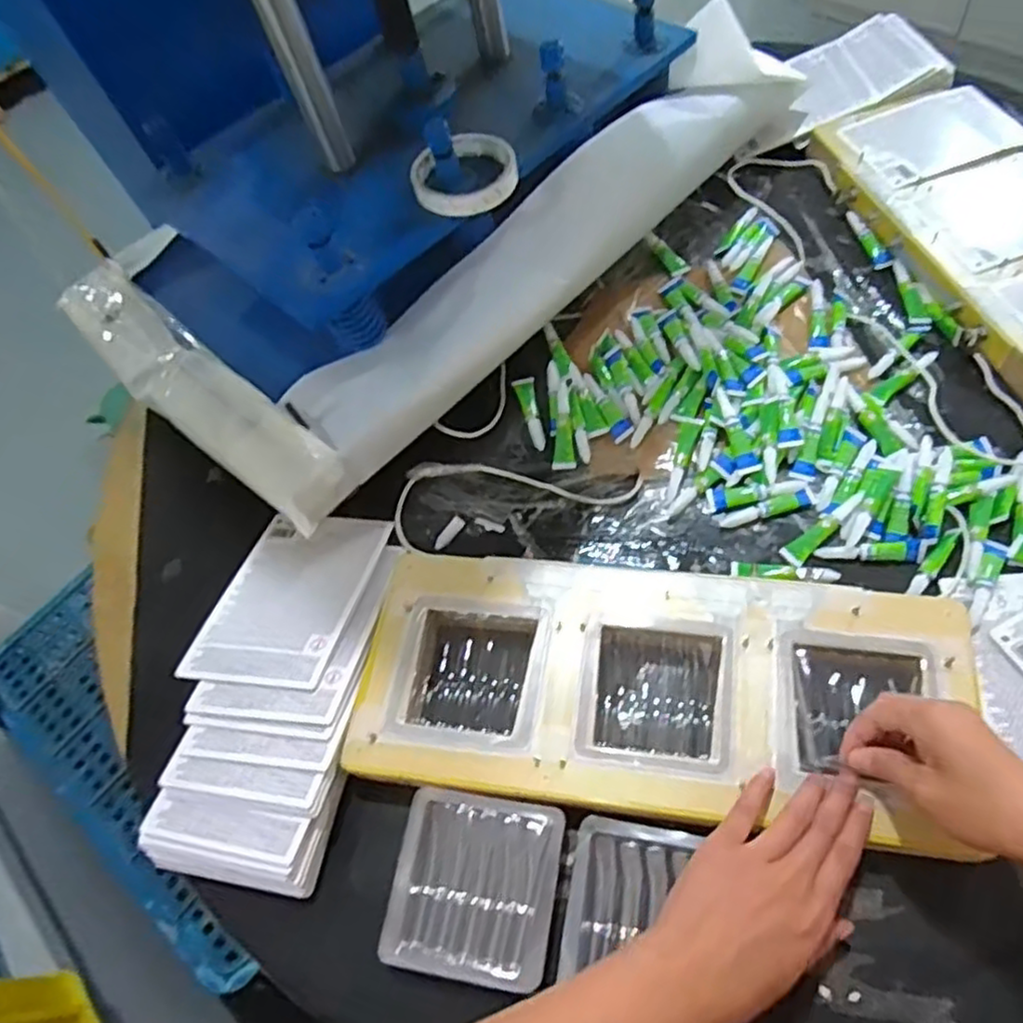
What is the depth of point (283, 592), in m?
0.560
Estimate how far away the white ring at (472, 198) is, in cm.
60.8
